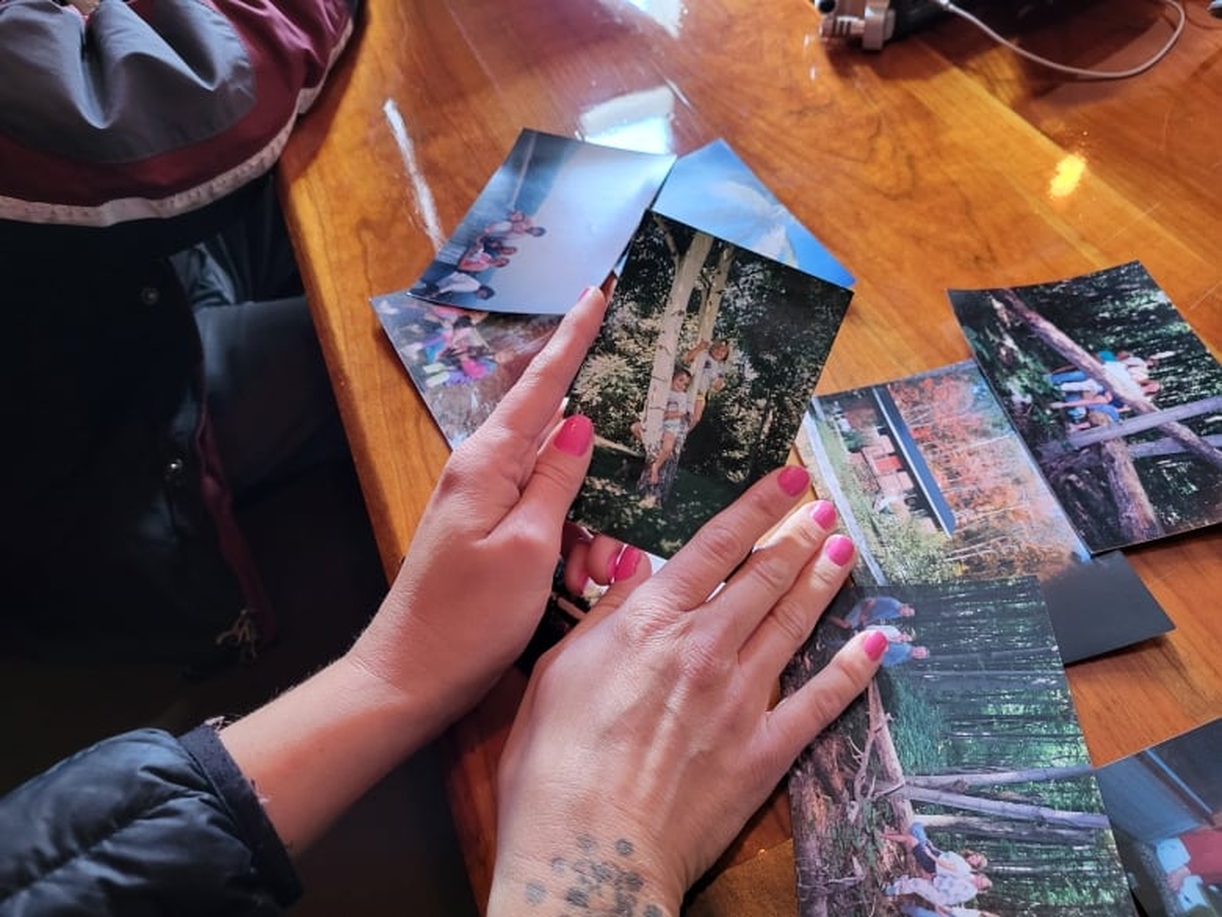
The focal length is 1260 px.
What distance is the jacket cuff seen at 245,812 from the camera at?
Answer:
52.4 cm.
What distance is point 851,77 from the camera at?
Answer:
77.9 cm.
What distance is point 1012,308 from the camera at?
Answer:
65.4 cm.
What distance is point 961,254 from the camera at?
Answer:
67.8 cm.
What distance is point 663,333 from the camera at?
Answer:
58.0 cm.
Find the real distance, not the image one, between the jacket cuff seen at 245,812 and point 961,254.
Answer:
45.4 cm.
